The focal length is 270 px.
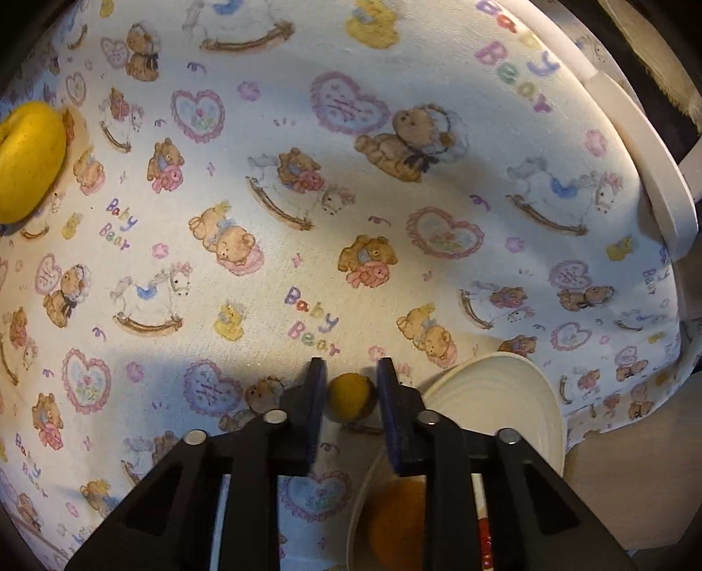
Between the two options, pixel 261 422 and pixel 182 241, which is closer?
pixel 261 422

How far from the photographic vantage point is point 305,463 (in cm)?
6.6

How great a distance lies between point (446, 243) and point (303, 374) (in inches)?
3.70

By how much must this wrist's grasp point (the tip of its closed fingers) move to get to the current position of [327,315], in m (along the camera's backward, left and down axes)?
(-0.013, 0.013, -0.027)

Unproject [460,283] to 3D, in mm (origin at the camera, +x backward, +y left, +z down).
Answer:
(-143, -61, -7)

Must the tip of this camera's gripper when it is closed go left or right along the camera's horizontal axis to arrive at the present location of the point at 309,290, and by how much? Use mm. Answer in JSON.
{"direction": "left", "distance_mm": 23}

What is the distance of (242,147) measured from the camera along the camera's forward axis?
10.3 centimetres

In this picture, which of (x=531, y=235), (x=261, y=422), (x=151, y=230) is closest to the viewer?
(x=261, y=422)

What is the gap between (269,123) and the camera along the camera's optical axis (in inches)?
3.48

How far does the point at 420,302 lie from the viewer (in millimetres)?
158

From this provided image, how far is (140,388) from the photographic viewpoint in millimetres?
94

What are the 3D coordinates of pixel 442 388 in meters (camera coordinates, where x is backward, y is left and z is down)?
(-0.127, -0.047, 0.047)

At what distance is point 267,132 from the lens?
0.304 feet

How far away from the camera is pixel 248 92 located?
75 millimetres

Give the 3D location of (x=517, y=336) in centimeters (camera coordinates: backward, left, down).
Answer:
(-16.5, -11.9, 2.9)

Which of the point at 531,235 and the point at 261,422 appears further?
the point at 531,235

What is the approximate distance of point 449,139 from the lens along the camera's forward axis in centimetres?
7.5

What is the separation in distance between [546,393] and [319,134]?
0.725 feet

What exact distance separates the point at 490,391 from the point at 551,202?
124 millimetres

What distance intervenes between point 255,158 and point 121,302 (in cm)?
10.0

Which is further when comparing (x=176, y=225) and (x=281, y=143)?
(x=176, y=225)

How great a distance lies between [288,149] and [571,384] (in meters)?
0.264

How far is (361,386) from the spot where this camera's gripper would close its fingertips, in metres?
0.012

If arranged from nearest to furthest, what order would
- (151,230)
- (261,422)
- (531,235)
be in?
(261,422)
(531,235)
(151,230)

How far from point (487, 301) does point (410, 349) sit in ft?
0.183

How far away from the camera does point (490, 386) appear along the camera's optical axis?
5.93 inches

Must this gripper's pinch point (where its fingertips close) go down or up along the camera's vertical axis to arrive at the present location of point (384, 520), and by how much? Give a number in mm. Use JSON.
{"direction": "down", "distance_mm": 59}
